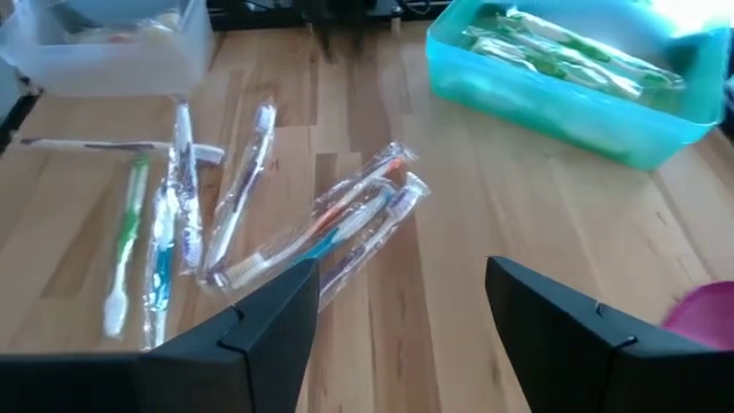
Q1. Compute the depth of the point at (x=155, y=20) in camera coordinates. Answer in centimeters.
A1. 36.1

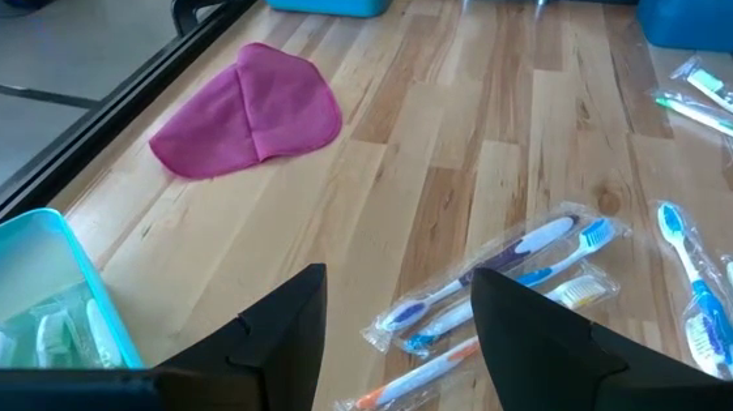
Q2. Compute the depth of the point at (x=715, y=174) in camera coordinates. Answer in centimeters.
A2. 37.0

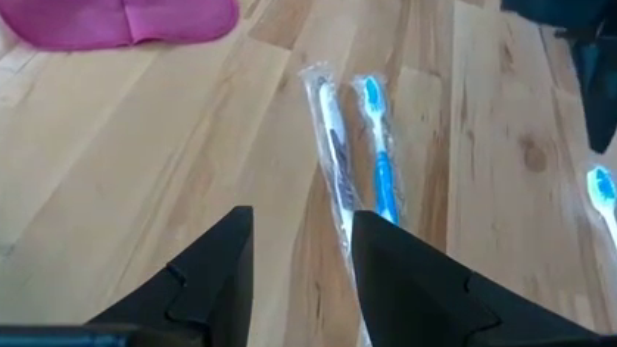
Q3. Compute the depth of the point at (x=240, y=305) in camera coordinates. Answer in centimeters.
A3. 8.4

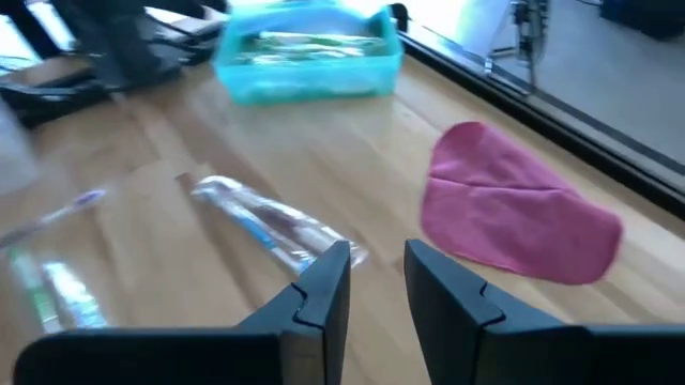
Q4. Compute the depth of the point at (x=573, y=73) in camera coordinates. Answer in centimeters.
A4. 193.5

